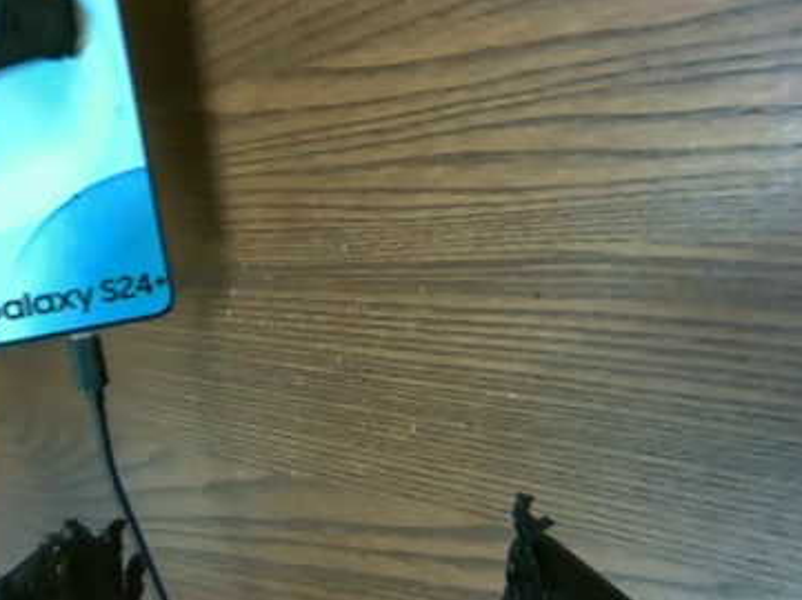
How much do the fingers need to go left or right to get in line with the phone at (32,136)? 104 mm left
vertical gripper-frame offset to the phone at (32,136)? 19 mm up
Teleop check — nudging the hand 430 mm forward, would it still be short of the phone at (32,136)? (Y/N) N
